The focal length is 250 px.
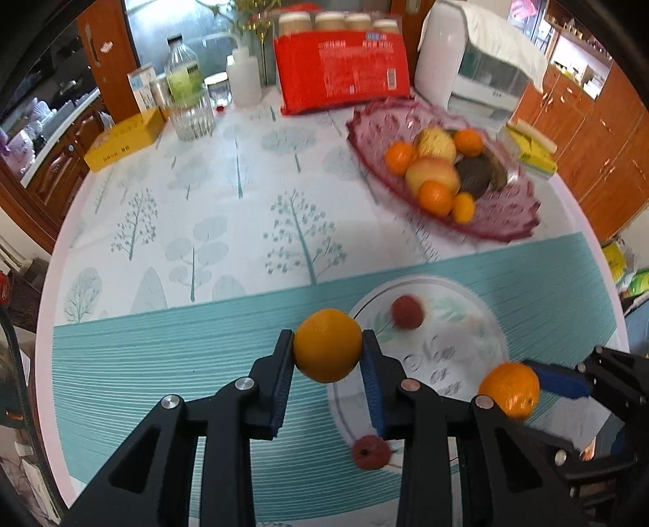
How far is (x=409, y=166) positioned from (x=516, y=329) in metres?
0.24

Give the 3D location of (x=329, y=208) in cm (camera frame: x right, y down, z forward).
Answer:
(0.8, -7.8, 28.9)

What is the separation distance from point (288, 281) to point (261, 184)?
0.474 feet

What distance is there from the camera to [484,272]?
0.26 metres

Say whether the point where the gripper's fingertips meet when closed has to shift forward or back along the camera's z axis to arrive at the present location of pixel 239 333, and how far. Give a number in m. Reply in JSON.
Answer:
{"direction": "forward", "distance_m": 0.092}

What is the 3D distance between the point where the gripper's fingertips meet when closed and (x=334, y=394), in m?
0.10

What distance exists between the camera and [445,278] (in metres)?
0.26

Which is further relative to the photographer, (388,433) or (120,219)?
(120,219)

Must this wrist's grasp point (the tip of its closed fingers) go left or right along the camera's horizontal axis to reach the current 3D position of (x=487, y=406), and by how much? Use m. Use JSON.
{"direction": "right", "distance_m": 0.054}

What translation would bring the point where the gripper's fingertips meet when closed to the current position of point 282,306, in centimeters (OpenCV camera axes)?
(-3.8, -0.5, 10.6)

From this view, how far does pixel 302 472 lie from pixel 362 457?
58 mm

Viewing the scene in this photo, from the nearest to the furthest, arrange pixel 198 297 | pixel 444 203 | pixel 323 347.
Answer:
pixel 323 347, pixel 444 203, pixel 198 297

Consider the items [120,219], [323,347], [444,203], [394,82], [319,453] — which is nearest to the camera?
[323,347]

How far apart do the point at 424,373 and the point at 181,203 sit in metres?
0.36

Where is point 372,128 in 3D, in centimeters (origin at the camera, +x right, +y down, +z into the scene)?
(6.9, -20.3, 29.7)

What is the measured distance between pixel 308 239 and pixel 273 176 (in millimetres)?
115

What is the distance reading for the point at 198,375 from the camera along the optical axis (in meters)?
0.20

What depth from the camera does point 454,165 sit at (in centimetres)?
28.2

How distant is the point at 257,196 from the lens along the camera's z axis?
295mm

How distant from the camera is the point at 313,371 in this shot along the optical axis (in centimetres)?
10.5

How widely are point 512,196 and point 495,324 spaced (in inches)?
7.34

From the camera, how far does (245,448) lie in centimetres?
5.6

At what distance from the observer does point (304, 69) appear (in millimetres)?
310

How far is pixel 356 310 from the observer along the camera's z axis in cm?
23.7

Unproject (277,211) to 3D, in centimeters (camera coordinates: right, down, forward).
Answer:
(-5.3, -7.6, 28.6)

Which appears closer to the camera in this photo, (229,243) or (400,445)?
(400,445)

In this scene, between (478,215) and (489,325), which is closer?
(489,325)
